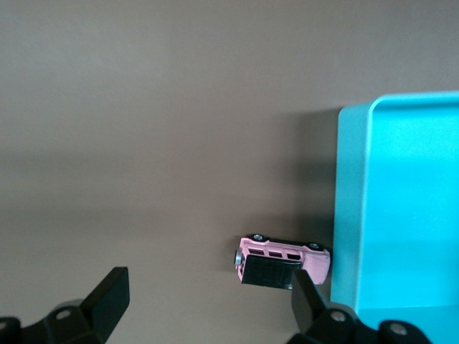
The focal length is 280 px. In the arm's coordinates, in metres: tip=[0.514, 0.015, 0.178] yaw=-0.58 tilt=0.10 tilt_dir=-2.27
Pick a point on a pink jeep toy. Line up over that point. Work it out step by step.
Pink jeep toy: pixel (265, 261)
Spot straight below the gripper: (222, 189)
Gap right in the image ≈ 0.049 m
Gap up in the image ≈ -0.071 m
Image right, in the arm's axes = (cos(yaw), sin(yaw)) = (cos(-0.58), sin(-0.58)) = (0.836, -0.548)
Image up, in the arm's axes = (-sin(yaw), cos(yaw)) = (0.548, 0.836)
Move = gap right × image right + gap up × image up = 0.049 × (0.836, -0.548) + (-0.071) × (0.548, 0.836) = (0.002, -0.086) m
Goal = tip + move = (0.514, 0.015) + (0.002, -0.086) = (0.516, -0.071) m
Distance to move = √(0.002² + (-0.086)²) = 0.086 m
Already lined up (within 0.02 m)? 0.086 ≥ 0.02, so no
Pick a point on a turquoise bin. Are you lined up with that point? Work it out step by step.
Turquoise bin: pixel (396, 270)
Spot straight below the gripper: (222, 189)
Gap right in the image ≈ 0.231 m
Gap up in the image ≈ -0.118 m
Image right, in the arm's axes = (cos(yaw), sin(yaw)) = (cos(-0.58), sin(-0.58)) = (0.836, -0.548)
Image up, in the arm's axes = (-sin(yaw), cos(yaw)) = (0.548, 0.836)
Move = gap right × image right + gap up × image up = 0.231 × (0.836, -0.548) + (-0.118) × (0.548, 0.836) = (0.128, -0.225) m
Goal = tip + move = (0.514, 0.015) + (0.128, -0.225) = (0.642, -0.210) m
Distance to move = √(0.128² + (-0.225)²) = 0.259 m
Lined up (within 0.02 m)? 0.259 ≥ 0.02, so no
